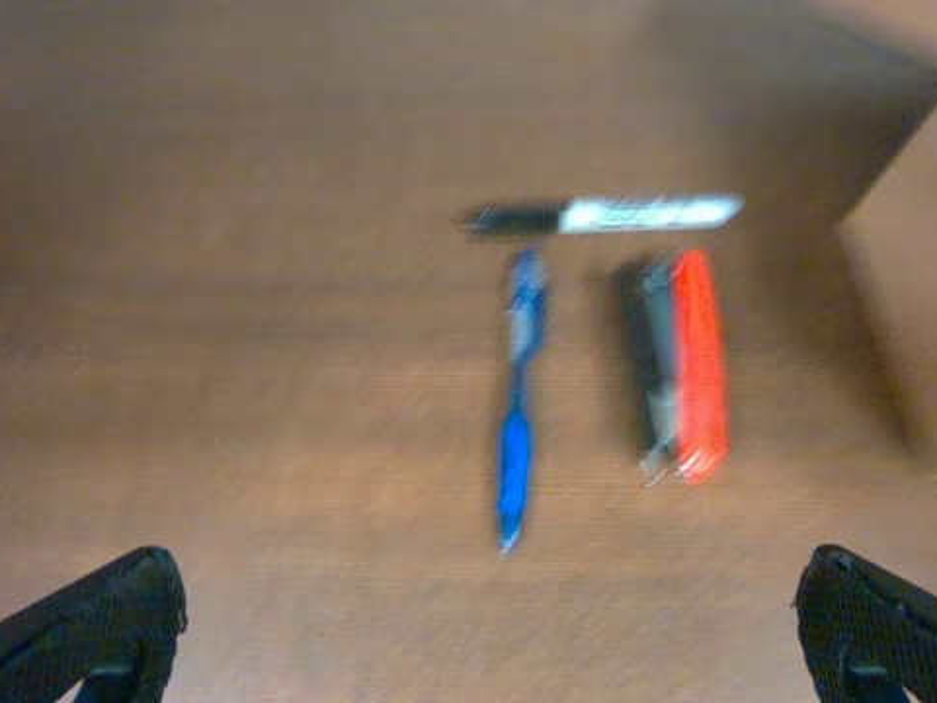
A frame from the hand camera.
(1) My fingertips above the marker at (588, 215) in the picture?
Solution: No
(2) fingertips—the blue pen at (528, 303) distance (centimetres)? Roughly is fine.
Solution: 22cm
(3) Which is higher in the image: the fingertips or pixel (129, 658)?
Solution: The fingertips
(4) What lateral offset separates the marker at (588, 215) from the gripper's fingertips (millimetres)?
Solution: Right by 46mm
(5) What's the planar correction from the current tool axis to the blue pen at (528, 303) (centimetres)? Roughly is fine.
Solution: Right by 1cm and down by 4cm
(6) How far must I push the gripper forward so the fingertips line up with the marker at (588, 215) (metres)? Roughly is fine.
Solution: 0.25m
